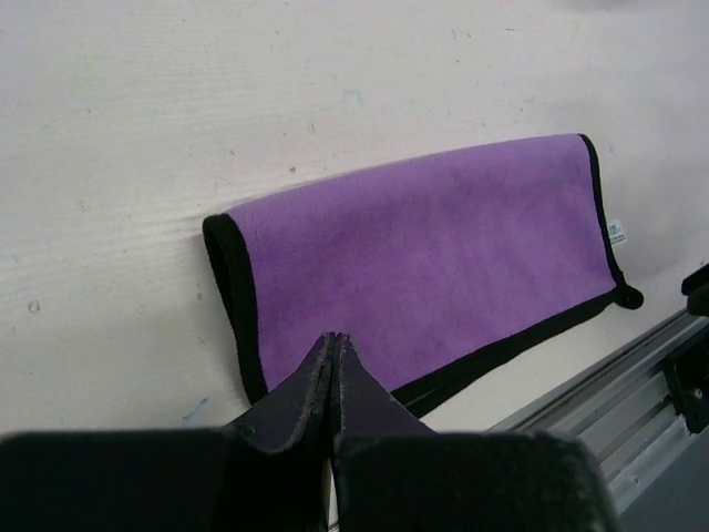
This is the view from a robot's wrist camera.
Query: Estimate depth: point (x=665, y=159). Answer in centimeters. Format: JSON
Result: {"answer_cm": 42.7}
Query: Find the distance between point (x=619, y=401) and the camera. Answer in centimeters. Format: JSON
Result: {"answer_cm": 34.4}
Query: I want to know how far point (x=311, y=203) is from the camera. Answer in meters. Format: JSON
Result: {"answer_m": 0.215}
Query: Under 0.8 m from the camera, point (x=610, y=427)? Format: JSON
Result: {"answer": true}
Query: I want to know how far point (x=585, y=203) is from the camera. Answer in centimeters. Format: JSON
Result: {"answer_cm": 32.6}
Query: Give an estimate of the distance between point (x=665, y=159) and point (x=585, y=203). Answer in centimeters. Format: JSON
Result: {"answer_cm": 17.8}
